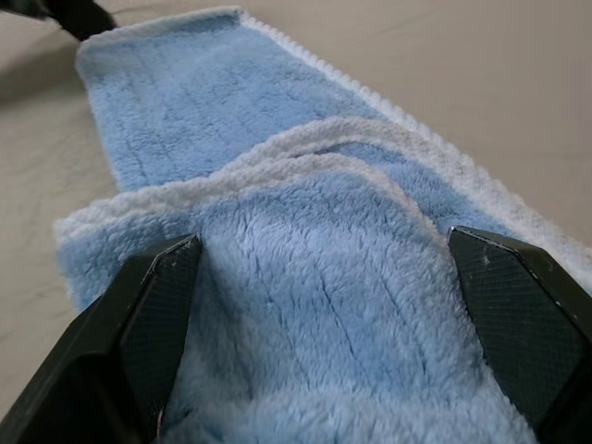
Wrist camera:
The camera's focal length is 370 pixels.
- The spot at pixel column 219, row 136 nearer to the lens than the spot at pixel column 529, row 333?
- No.
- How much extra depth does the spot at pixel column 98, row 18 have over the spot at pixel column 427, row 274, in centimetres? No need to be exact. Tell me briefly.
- 13 cm farther.
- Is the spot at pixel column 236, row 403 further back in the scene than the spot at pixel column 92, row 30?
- No.
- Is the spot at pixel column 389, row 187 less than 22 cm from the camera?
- Yes.
